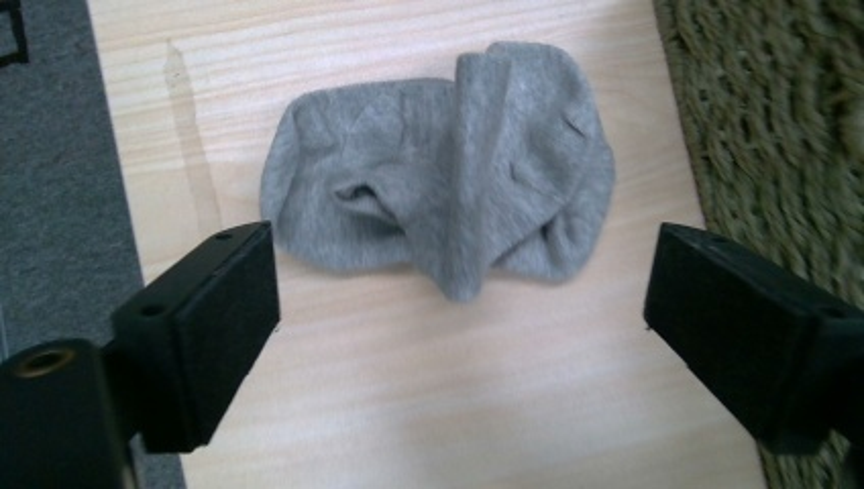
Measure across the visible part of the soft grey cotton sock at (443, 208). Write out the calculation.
Physical span: about 9.1 cm
Edge pixels: (409, 82), (467, 298)
Span in pixels = sqrt((467 - 409)^2 + (298 - 82)^2) = 224 px
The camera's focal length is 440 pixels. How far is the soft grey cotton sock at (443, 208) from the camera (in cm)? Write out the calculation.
Depth = focal length * physical span / span in pixels = 440 * 9.1 / 224 = 17.9 cm
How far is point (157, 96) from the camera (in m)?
0.189
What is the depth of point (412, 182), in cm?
18.0
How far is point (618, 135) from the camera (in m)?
0.194
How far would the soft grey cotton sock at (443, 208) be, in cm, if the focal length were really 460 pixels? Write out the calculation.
Depth = focal length * physical span / span in pixels = 460 * 9.1 / 224 = 18.7 cm
